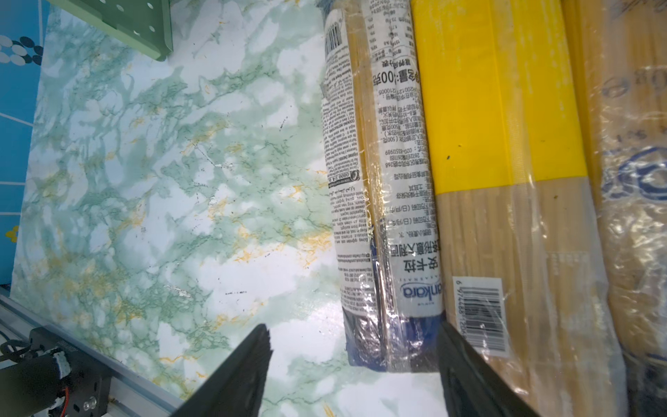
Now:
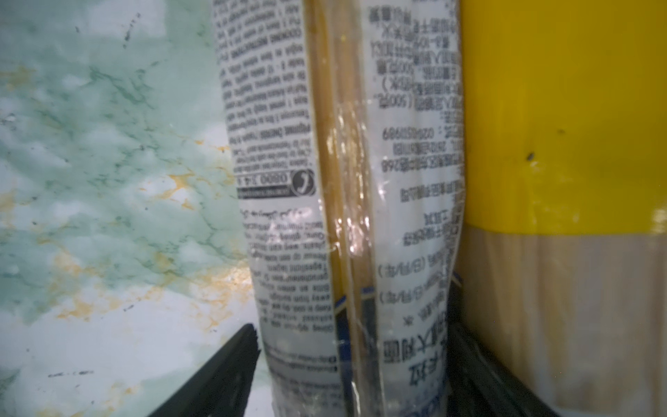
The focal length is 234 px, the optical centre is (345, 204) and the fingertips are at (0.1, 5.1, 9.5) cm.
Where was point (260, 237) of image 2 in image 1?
[338, 202]
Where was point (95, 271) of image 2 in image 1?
[254, 235]
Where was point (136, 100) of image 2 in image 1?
[282, 153]
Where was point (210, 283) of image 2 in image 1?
[307, 240]
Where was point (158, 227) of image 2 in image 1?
[285, 212]
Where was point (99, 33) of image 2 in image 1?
[270, 126]
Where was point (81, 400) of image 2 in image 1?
[238, 308]
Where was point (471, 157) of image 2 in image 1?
[432, 161]
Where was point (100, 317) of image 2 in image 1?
[253, 260]
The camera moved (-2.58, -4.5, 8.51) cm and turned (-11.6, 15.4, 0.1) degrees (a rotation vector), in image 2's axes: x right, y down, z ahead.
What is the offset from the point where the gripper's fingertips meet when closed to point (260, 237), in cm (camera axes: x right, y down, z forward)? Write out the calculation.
In image 1: (338, 202)
Lens distortion: small
Without the rotation = (338, 202) rotated by (11.6, -15.4, -0.1) degrees = (272, 152)
Disparity in y = 152 − 237 = -85 px
Pixels from centre = 152 − 204 = -52 px
Depth = (focal length × move down − pixels from centre × move ahead) ÷ disparity = (234 × (-4.5) − (-52) × 8.51) ÷ (-85) = (-1053 − (-442.52)) ÷ (-85) = -610.48 ÷ (-85) = 7.2 cm
Right of the camera = (x − centre x) × depth ÷ focal length = (260 − 345) × 7.2 ÷ 234 = -2.6 cm
Down from the camera = (y − centre y) × depth ÷ focal length = (237 − 204) × 7.2 ÷ 234 = 1.0 cm
From the fingertips = (right, down, depth) − fingertips = (-2.6, 1.0, 7.2) − (0.1, 5.1, 9.5) = (-2.7, -4.1, -2.3) cm
Between the fingers? no
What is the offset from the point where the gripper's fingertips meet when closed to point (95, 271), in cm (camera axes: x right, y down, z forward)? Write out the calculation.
In image 1: (254, 235)
Lens distortion: small
Without the rotation = (254, 235) rotated by (11.6, -15.4, -0.1) degrees = (172, 188)
Disparity in y = 188 − 271 = -83 px
Pixels from centre = 188 − 204 = -16 px
Depth = (focal length × move down − pixels from centre × move ahead) ÷ disparity = (234 × (-4.5) − (-16) × 8.51) ÷ (-83) = (-1053 − (-136.16)) ÷ (-83) = -916.84 ÷ (-83) = 11.0 cm
Right of the camera ≈ -11.9 cm
Down from the camera ≈ 3.0 cm
From the fingertips = (right, down, depth) − fingertips = (-11.9, 3.0, 11.0) − (0.1, 5.1, 9.5) = (-12.0, -2.1, 1.5) cm
Between the fingers? no
